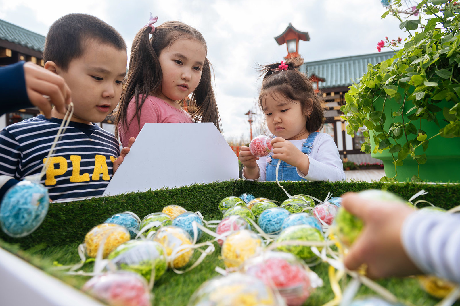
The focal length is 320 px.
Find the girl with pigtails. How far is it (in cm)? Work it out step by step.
Position in the image: (165, 79)
Edges: (125, 145), (189, 26)
Apparent size = √((189 - 125)² + (145 - 26)²) = 135 px
Actual size ≈ 34.9 cm
Depth = focal length · actual size / apparent size = 320 · 34.9 / 135 = 82.7 cm
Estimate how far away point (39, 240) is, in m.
0.436
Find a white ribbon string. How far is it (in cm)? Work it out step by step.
Position in the image: (53, 146)
Edges: (35, 181), (72, 103)
Apparent size = √((72 - 35)² + (181 - 103)²) = 86 px
Actual size ≈ 11.3 cm
Depth = focal length · actual size / apparent size = 320 · 11.3 / 86 = 42.0 cm
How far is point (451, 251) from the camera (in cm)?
25.2
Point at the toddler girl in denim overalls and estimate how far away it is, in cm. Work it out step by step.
Position in the image: (292, 130)
Edges: (281, 61), (301, 179)
Apparent size = √((301 - 281)² + (179 - 61)²) = 120 px
Actual size ≈ 33.9 cm
Depth = focal length · actual size / apparent size = 320 · 33.9 / 120 = 90.4 cm
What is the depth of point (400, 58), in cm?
59.3
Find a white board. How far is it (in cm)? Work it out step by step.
Position in the image: (174, 158)
Edges: (117, 170), (231, 148)
Apparent size = √((231 - 117)² + (170 - 148)²) = 116 px
Actual size ≈ 22.8 cm
Depth = focal length · actual size / apparent size = 320 · 22.8 / 116 = 62.9 cm
